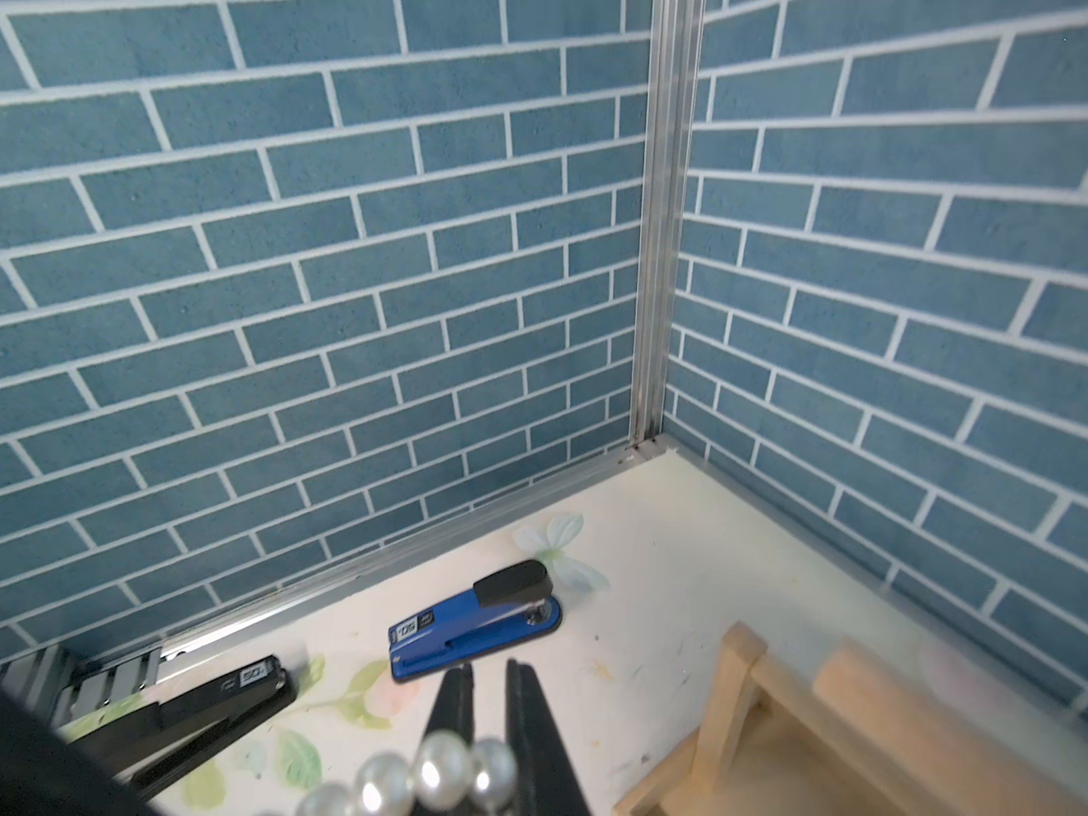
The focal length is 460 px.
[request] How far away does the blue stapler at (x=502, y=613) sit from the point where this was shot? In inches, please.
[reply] ~15.6 in
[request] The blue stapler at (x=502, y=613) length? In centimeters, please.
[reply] ~14.4 cm
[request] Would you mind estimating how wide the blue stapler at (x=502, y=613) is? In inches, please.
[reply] ~2.2 in
